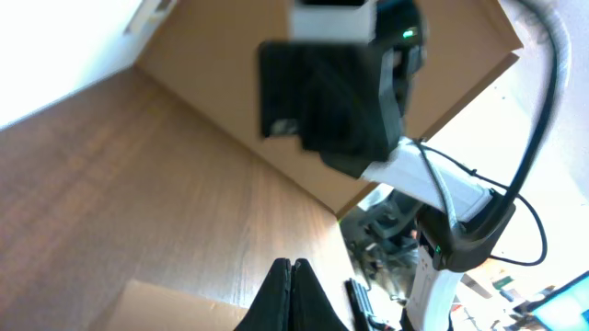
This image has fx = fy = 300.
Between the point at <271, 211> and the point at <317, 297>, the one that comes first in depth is the point at <317, 297>.
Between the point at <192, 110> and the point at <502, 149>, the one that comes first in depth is the point at <192, 110>.
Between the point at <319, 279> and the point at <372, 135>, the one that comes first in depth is the point at <372, 135>.
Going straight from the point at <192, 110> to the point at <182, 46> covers 17 cm.
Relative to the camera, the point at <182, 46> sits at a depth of 79 cm.
